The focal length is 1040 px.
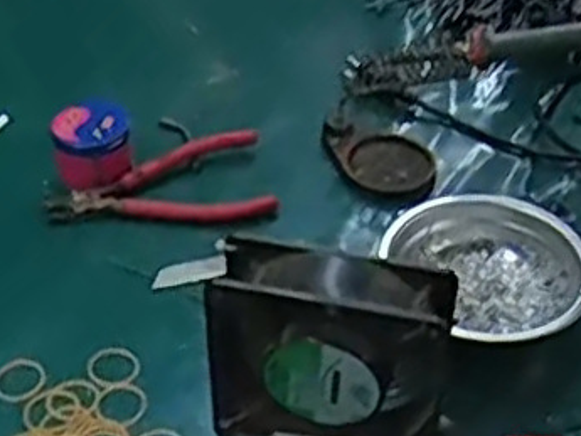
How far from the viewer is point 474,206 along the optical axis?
2.197 feet

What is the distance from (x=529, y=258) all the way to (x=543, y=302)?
3.5cm

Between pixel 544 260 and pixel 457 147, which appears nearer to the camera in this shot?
pixel 544 260

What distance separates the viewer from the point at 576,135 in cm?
77.7

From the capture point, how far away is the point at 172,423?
1.910 feet

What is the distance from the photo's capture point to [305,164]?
75.7 cm

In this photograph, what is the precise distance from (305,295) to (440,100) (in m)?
0.35

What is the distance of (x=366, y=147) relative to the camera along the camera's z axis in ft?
2.52

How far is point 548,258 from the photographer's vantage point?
0.65 metres

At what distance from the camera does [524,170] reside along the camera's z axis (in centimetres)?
75.9

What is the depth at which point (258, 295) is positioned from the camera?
0.50 meters

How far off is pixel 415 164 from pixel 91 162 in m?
0.23

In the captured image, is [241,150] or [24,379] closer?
[24,379]

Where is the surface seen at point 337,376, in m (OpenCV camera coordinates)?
(0.024, 0.079, 0.520)

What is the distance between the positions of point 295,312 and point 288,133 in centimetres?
27.7

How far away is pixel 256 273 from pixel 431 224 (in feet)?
0.59

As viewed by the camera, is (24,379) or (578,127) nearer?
(24,379)

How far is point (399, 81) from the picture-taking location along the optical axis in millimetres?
782

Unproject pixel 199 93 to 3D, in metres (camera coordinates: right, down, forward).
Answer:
(-0.071, -0.097, 0.823)

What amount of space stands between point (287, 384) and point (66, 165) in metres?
0.27

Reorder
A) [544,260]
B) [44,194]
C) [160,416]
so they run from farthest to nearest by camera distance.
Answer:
1. [44,194]
2. [544,260]
3. [160,416]

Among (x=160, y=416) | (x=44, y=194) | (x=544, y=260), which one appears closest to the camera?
(x=160, y=416)

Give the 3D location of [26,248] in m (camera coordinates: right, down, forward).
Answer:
(-0.171, 0.020, 0.686)
